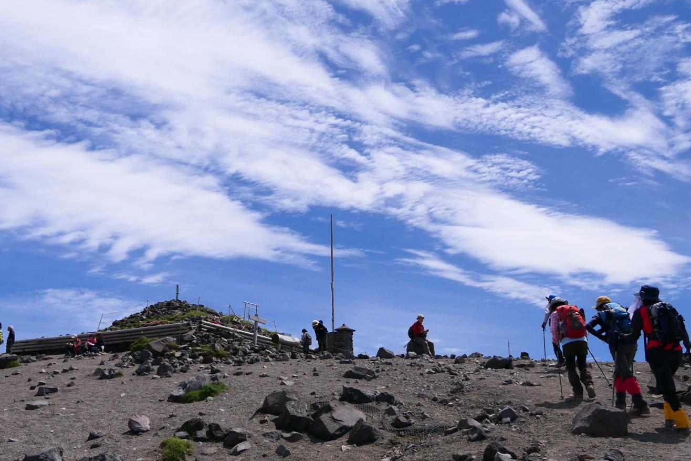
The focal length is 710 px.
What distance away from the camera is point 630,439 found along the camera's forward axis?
12240mm

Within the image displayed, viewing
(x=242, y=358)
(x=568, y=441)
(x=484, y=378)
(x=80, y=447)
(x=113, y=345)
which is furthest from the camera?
(x=113, y=345)

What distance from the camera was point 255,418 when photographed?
17075mm

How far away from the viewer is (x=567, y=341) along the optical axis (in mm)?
15829

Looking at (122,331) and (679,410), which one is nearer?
(679,410)

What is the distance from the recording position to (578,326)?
15775mm

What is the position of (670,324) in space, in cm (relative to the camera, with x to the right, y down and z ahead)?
(575, 167, 1280)

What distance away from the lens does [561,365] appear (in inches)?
848

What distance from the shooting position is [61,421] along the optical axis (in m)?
18.1

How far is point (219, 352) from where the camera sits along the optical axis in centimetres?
2933

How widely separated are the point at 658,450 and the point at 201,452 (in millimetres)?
8949

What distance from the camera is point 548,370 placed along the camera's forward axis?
2196 cm

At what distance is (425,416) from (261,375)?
7684mm

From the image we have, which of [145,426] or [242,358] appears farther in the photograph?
[242,358]

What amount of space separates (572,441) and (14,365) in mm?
25307

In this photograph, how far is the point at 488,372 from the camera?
21476 mm

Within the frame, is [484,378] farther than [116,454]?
Yes

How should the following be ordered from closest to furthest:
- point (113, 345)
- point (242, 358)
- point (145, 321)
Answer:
point (242, 358) → point (113, 345) → point (145, 321)

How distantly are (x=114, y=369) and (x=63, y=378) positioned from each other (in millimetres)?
1897

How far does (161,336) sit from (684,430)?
28.6 m

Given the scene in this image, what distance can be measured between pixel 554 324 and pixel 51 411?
13472mm

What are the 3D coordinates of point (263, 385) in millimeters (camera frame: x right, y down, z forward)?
(-2369, 4493, 20430)

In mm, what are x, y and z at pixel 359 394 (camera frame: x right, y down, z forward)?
(333, 4052, 17513)
